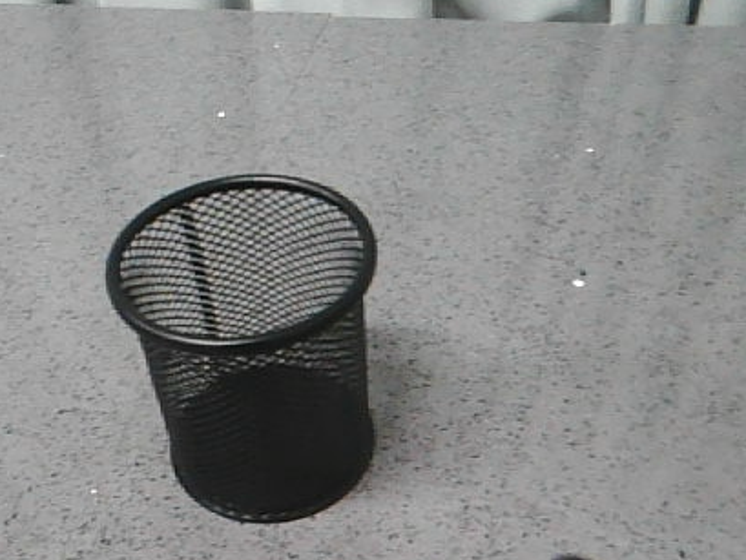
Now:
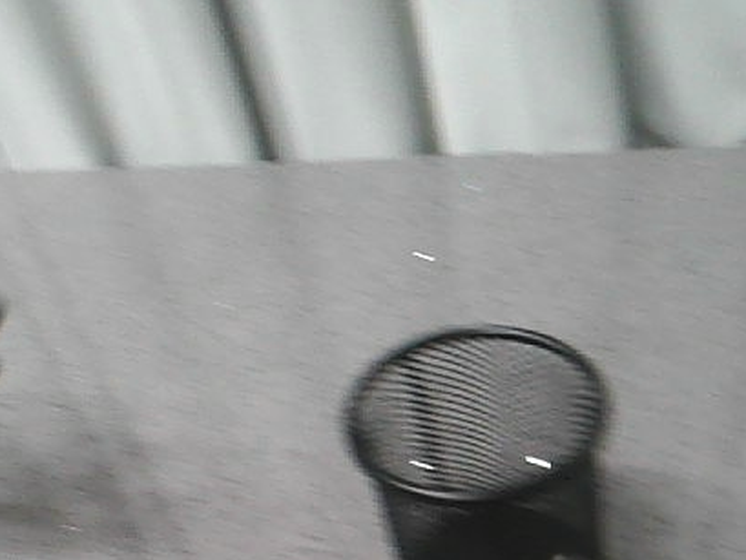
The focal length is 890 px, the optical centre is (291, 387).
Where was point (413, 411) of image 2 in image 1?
[182, 261]
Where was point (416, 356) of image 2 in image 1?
[189, 204]
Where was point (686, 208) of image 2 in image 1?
[479, 80]
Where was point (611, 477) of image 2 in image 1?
[383, 336]
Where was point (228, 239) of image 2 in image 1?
[10, 85]
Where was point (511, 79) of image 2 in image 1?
out of view
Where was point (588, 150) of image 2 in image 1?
[393, 15]
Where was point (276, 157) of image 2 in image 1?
[68, 1]
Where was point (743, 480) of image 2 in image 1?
[503, 339]
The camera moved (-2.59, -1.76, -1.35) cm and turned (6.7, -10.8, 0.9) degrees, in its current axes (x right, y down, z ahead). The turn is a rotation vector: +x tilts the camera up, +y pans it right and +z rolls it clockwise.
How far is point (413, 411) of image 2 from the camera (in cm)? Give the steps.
In image 1: (182, 261)
Lens distortion: small
Without the rotation = (182, 261) rotated by (-6.7, 10.8, -0.9) degrees = (350, 367)
Shift in x = 350 - 413 = -63 px
Pixels from centre = 350 - 291 = 59 px
Depth = (focal length × move right - pixels from centre × move ahead) / shift = (890 × (-2.59) - 59 × (-1.35)) / (-63) = (-2305.1 - (-79.65)) / (-63) = -2225.45 / (-63) = 35.3 cm
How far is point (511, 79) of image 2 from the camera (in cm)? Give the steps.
In image 1: out of view, so can't triangulate
Depth ≈ 62.2 cm
